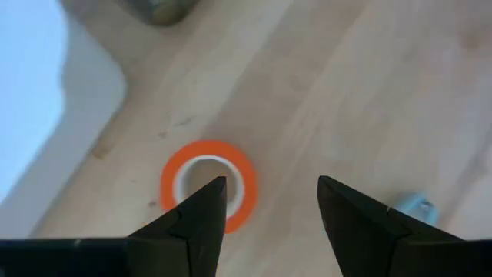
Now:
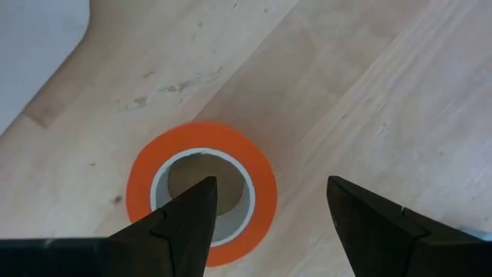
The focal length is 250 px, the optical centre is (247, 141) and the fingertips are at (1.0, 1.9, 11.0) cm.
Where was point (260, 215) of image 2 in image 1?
[248, 197]
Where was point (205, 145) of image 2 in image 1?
[207, 153]
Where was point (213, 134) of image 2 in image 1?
[211, 145]
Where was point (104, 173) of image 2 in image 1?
[142, 186]
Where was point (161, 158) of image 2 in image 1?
[178, 167]
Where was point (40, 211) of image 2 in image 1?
[101, 217]
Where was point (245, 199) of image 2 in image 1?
[238, 190]
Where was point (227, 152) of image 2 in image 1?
[222, 157]
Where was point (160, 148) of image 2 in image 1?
[177, 160]
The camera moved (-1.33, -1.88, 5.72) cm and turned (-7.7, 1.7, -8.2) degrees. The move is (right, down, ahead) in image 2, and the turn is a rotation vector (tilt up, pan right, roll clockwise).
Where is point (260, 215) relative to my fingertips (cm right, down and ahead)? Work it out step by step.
Match in image 1: (248, 197)
Lens distortion: small
Corrected for the turn = (248, 197) rotated by (7.7, -1.7, 8.2) degrees = (235, 162)
Disparity in y = 162 − 215 = -53 px
Pixels from centre = 162 − 141 = 21 px
Depth = (focal length × move down − pixels from centre × move ahead) / disparity = (250 × (-1.88) − 21 × 5.72) / (-53) = (-470 − 120.12) / (-53) = -590.12 / (-53) = 11.1 cm
Right of the camera = (x − centre x) × depth / focal length = (260 − 247) × 11.1 / 250 = 0.6 cm
Down from the camera = (y − centre y) × depth / focal length = (215 − 141) × 11.1 / 250 = 3.3 cm
From the fingertips = (right, down, depth) − fingertips = (0.6, 3.3, 11.1) − (1.0, 1.9, 11.0) = (-0.4, 1.4, 0.1) cm
Between the fingers? maybe
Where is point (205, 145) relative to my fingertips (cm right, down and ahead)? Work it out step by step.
Match in image 1: (207, 153)
Lens distortion: small
Corrected for the turn = (207, 153) rotated by (7.7, -1.7, 8.2) degrees = (200, 113)
Disparity in y = 113 − 145 = -32 px
Pixels from centre = 113 − 141 = -28 px
Depth = (focal length × move down − pixels from centre × move ahead) / disparity = (250 × (-1.88) − (-28) × 5.72) / (-32) = (-470 − (-160.16)) / (-32) = -309.84 / (-32) = 9.7 cm
Right of the camera = (x − centre x) × depth / focal length = (205 − 247) × 9.7 / 250 = -1.6 cm
Down from the camera = (y − centre y) × depth / focal length = (145 − 141) × 9.7 / 250 = 0.2 cm
From the fingertips = (right, down, depth) − fingertips = (-1.6, 0.2, 9.7) − (1.0, 1.9, 11.0) = (-2.6, -1.7, -1.3) cm
Between the fingers? no
